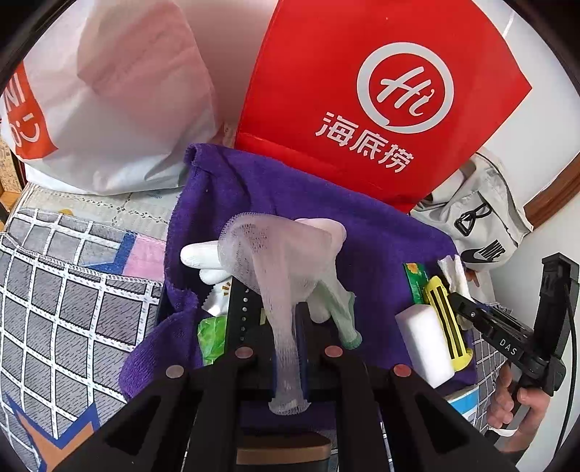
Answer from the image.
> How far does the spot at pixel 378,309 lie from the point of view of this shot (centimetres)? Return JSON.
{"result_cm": 20.7}
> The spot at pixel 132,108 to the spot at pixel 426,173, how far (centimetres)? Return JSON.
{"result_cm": 26.1}
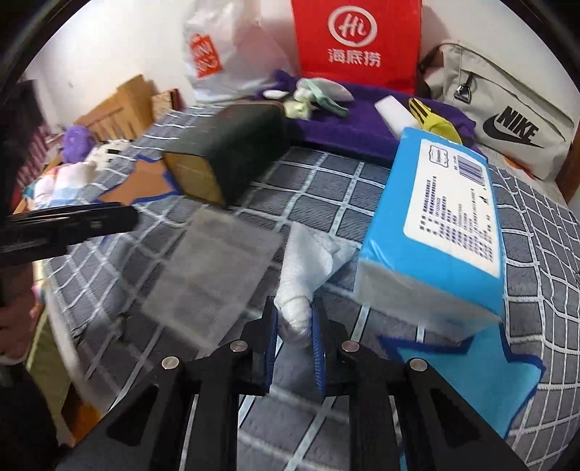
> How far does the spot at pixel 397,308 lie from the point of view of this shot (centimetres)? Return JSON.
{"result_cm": 11.8}
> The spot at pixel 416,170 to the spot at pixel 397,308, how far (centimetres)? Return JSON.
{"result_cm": 9.1}
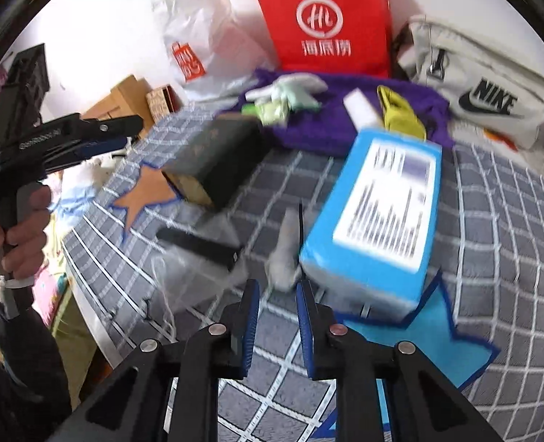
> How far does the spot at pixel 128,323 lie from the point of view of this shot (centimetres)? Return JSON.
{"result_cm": 20.7}
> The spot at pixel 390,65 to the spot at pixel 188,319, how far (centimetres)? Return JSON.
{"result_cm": 49.4}
